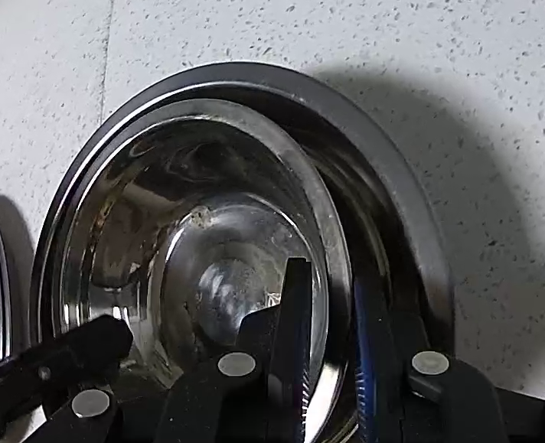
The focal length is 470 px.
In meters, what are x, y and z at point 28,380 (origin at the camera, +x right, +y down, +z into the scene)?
(-0.077, 0.052, 0.128)

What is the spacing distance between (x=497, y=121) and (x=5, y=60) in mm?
441

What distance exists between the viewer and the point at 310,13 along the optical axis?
0.207 m

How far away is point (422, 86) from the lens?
0.172 m

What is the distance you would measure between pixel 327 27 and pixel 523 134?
102 mm

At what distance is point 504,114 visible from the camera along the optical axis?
153mm

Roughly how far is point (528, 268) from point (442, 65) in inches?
3.36

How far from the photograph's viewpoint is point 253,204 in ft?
0.559

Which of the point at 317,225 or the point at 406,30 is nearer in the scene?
the point at 317,225

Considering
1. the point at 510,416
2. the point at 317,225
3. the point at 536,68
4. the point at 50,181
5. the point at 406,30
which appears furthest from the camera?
the point at 50,181

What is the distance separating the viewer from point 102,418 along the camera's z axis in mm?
69

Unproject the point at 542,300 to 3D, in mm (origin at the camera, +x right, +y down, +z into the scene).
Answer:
(88, 29, 136)

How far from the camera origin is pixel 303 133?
0.136 m

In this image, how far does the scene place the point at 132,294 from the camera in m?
0.184

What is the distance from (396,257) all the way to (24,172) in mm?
296

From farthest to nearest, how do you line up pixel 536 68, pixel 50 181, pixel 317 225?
1. pixel 50 181
2. pixel 536 68
3. pixel 317 225

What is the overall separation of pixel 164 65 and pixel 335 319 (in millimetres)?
195

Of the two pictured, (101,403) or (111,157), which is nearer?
(101,403)

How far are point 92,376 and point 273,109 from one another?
111 millimetres

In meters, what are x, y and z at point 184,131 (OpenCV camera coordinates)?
(-0.030, -0.030, 0.157)

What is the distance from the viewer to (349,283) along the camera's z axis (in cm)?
11.2

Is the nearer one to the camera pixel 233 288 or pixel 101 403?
pixel 101 403

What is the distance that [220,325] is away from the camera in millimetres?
174
